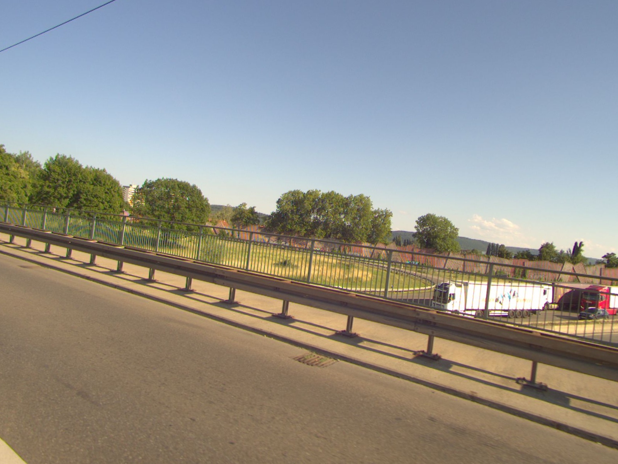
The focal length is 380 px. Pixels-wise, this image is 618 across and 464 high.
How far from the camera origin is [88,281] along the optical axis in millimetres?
8784

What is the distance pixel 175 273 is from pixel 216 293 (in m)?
1.06

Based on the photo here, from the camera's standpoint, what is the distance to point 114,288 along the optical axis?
8.22 metres

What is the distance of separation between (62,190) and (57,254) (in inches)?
2835

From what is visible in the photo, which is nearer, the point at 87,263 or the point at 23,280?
the point at 23,280

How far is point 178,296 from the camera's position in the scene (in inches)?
309

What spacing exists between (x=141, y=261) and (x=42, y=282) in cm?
187

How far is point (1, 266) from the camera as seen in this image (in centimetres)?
961

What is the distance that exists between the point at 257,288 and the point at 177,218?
258 ft

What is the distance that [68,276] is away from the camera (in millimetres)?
9260

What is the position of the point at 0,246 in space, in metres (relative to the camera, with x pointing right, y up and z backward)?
(-9.88, -0.46, -12.79)

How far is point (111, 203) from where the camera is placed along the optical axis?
79.8 meters

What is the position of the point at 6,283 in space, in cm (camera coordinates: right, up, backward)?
(-584, -96, -769)

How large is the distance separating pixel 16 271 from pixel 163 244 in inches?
212

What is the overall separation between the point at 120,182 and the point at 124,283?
271 ft

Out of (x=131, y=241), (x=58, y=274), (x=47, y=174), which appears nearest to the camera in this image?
(x=58, y=274)

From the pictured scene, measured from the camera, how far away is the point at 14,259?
435 inches

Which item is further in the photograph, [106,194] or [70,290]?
[106,194]

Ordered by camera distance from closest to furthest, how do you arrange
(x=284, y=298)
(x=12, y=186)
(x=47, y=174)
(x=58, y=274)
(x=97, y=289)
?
(x=284, y=298) → (x=97, y=289) → (x=58, y=274) → (x=12, y=186) → (x=47, y=174)

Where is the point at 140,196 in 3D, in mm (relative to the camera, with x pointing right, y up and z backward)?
(-35462, 7034, -82326)

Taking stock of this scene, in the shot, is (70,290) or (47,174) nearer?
(70,290)

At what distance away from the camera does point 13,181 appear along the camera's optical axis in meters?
48.2

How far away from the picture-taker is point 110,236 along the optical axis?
16.4m
